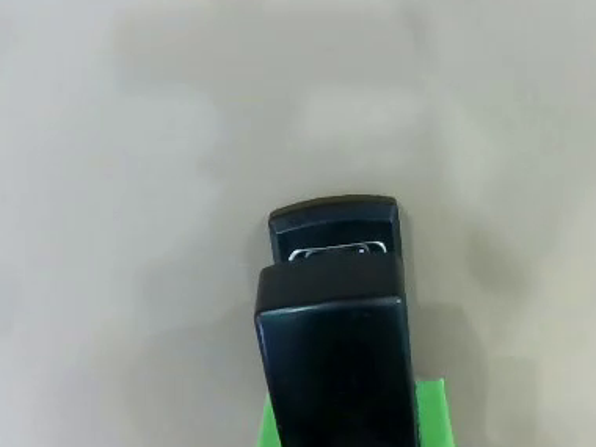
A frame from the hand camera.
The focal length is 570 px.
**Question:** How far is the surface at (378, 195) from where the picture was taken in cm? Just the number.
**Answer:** 14.0

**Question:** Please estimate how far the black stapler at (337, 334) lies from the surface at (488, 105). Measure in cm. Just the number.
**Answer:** 7.5

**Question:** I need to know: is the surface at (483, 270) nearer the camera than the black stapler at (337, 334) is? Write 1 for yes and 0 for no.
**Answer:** 0

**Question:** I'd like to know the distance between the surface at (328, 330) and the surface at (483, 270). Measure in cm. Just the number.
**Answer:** 6.5

